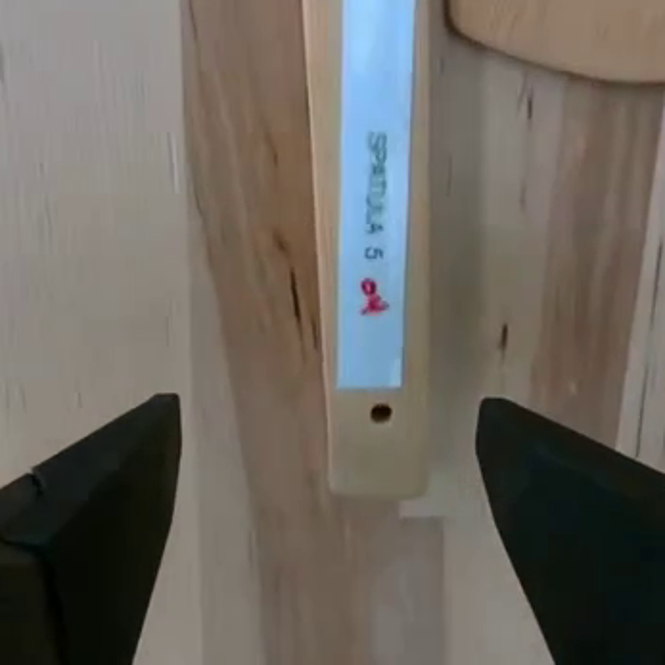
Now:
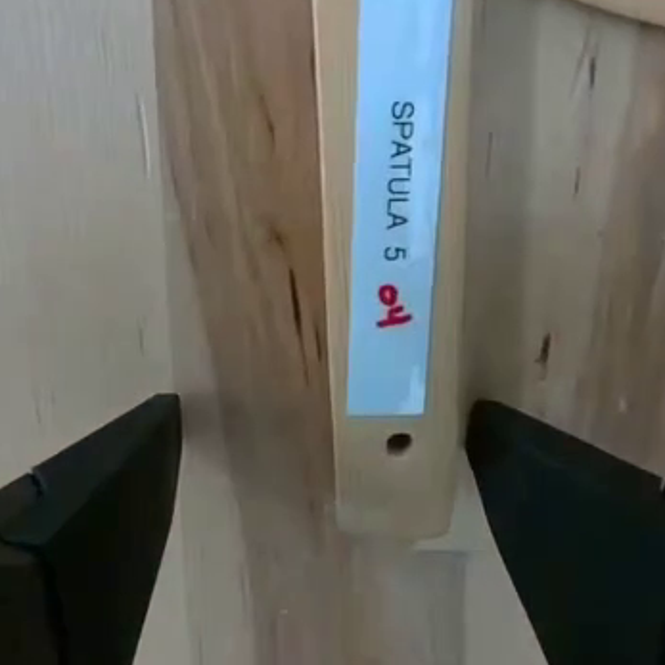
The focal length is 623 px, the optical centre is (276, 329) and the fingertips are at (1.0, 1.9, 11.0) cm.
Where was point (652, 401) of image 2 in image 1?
[597, 384]
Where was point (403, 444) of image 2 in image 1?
[385, 413]
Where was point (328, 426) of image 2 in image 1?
[322, 401]
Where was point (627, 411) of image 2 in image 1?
[577, 392]
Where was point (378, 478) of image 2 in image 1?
[364, 444]
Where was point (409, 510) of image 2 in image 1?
[390, 473]
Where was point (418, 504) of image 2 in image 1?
[398, 468]
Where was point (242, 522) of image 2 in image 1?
[250, 489]
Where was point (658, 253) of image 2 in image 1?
[592, 257]
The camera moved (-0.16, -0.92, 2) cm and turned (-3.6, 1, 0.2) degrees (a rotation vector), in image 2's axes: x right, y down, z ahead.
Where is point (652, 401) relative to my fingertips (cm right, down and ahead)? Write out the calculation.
Match in image 1: (597, 384)
Lens distortion: small
Without the rotation = (597, 384) rotated by (3.6, -1, -0.2) degrees = (582, 343)
Disparity in x = 582 - 652 = -70 px
Pixels from centre = 582 - 276 = 306 px
Depth = (focal length * move right - pixels from centre * move ahead) / disparity = (623 * (-0.16) - 306 * 2) / (-70) = (-99.68 - 612) / (-70) = -711.68 / (-70) = 10.2 cm
Right of the camera = (x - centre x) * depth / focal length = (652 - 276) * 10.2 / 623 = 6.2 cm
Down from the camera = (y - centre y) * depth / focal length = (401 - 329) * 10.2 / 623 = 1.2 cm
From the fingertips = (right, down, depth) - fingertips = (6.2, 1.2, 10.2) - (1.0, 1.9, 11.0) = (5.2, -0.7, -0.8) cm
Between the fingers? no
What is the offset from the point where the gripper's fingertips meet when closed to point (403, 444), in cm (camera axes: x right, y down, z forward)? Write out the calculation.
Match in image 1: (385, 413)
Lens distortion: small
Without the rotation = (385, 413) rotated by (3.6, -1, -0.2) degrees = (373, 373)
Disparity in y = 373 - 444 = -71 px
Pixels from centre = 373 - 329 = 44 px
Depth = (focal length * move down - pixels from centre * move ahead) / disparity = (623 * (-0.92) - 44 * 2) / (-71) = (-573.16 - 88) / (-71) = -661.16 / (-71) = 9.3 cm
Right of the camera = (x - centre x) * depth / focal length = (403 - 276) * 9.3 / 623 = 1.9 cm
Down from the camera = (y - centre y) * depth / focal length = (444 - 329) * 9.3 / 623 = 1.7 cm
From the fingertips = (right, down, depth) - fingertips = (1.9, 1.7, 9.3) - (1.0, 1.9, 11.0) = (0.9, -0.2, -1.7) cm
Between the fingers? yes
